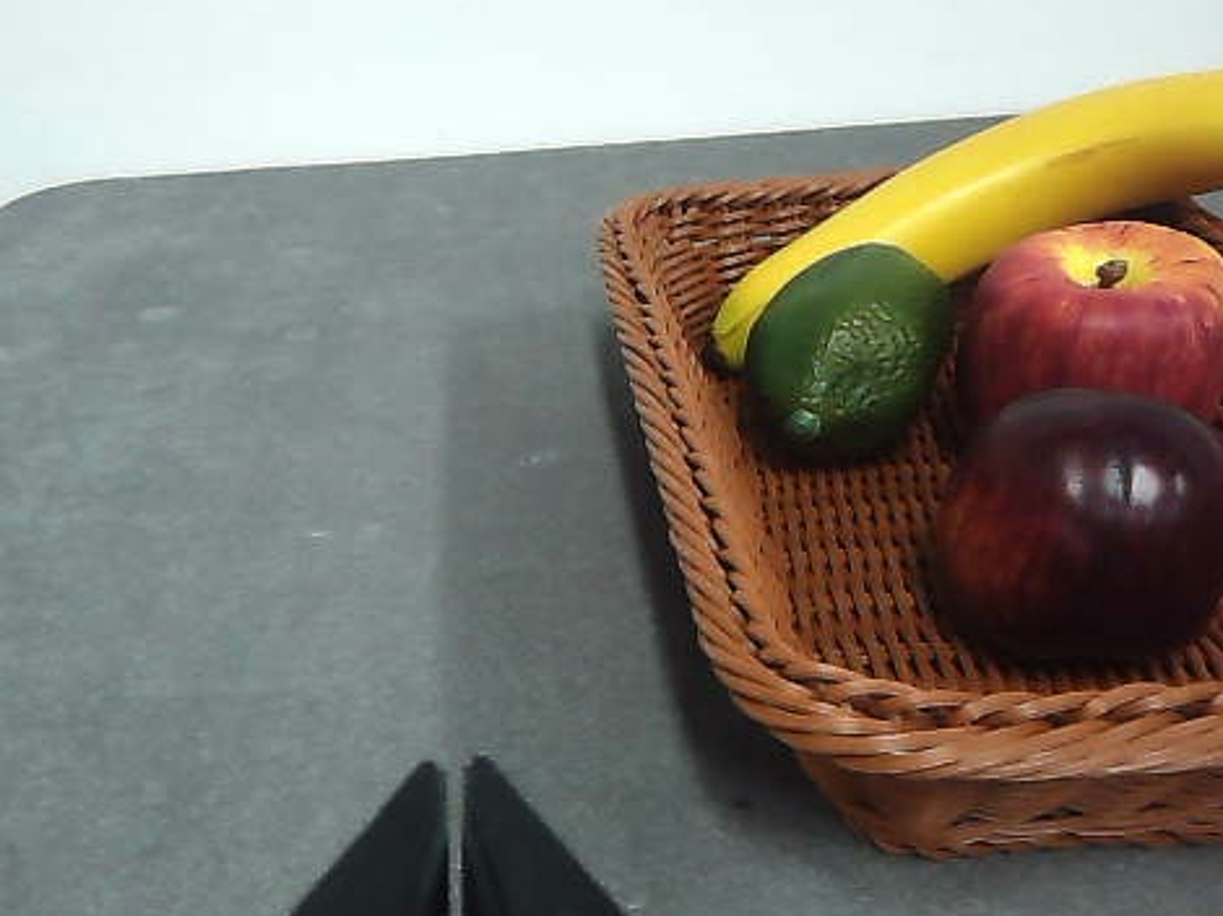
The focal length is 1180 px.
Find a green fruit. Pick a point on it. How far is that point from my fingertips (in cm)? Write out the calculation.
Where the fingertips would meet: at (466, 794), depth ~ 12.3 cm
Green fruit: at (849, 342), depth ~ 33.9 cm
Ahead = object depth - fingertip depth = 33.9 - 12.3 = 21.6 cm
Right of the fingertips ~ 11.1 cm
Down from the fingertips ~ -7.8 cm
Distance = sqrt(ahead**2 + right**2 + down**2) = sqrt(21.6**2 + 11.1**2 + (-7.8)**2) = 25.5 cm
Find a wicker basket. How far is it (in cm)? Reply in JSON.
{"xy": [948, 750], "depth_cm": 20.4}
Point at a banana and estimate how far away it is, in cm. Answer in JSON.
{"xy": [1156, 139], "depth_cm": 36.5}
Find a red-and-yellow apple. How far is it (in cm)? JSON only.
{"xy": [1109, 303], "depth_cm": 30.6}
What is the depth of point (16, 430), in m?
0.45
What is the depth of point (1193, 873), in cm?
24.6
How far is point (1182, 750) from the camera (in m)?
0.20
